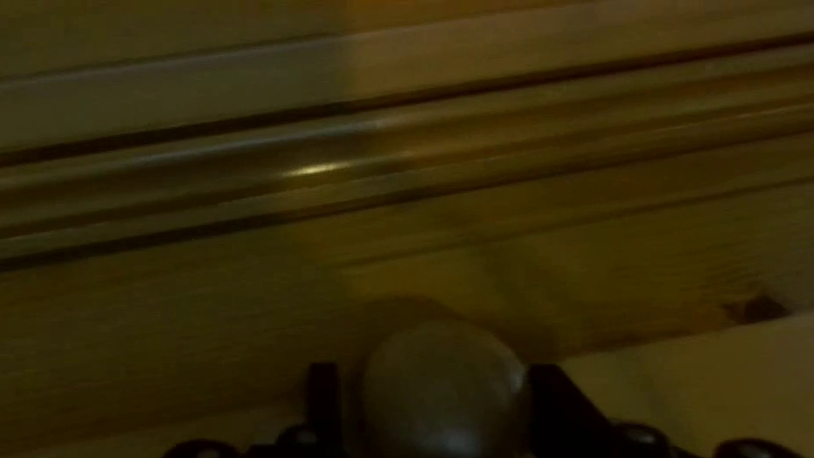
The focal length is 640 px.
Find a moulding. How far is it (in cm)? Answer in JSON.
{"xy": [175, 182], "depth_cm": 20.3}
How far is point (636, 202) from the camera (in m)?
0.213
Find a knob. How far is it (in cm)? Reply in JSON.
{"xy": [446, 406], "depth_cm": 15.4}
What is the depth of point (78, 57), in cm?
21.9
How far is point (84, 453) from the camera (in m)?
0.169
